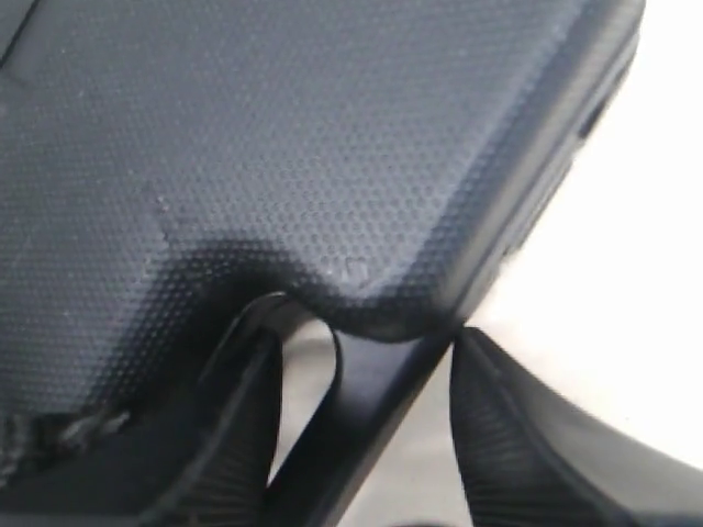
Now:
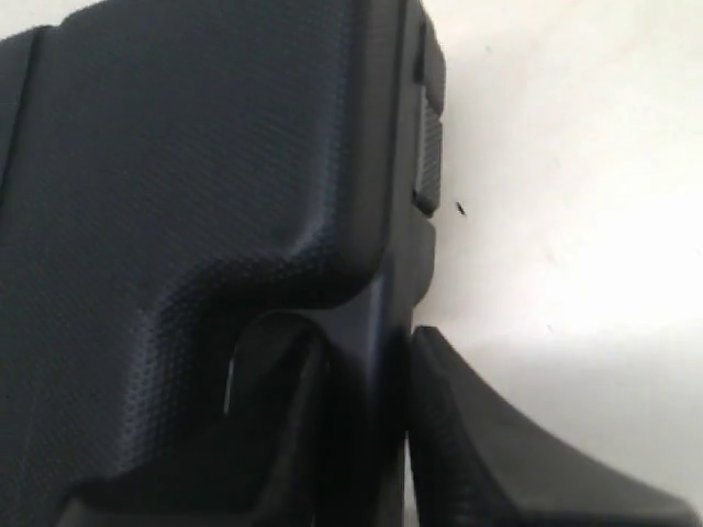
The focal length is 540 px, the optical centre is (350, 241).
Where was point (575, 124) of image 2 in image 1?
out of view
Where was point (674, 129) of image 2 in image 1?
out of view
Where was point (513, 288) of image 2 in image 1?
out of view
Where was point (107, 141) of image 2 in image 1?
out of view
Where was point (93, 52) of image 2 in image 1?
out of view
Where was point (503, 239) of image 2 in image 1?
out of view
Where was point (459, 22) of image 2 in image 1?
out of view
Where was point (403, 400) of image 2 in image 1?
on the gripper
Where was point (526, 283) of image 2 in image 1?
out of view
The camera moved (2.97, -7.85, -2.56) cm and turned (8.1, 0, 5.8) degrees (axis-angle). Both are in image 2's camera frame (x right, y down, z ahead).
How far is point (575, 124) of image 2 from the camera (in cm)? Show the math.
Match in image 1: out of view, so can't triangulate
Depth ≈ 16.4 cm
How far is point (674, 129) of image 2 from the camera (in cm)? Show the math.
Match in image 1: out of view, so can't triangulate
Depth ≈ 15.3 cm
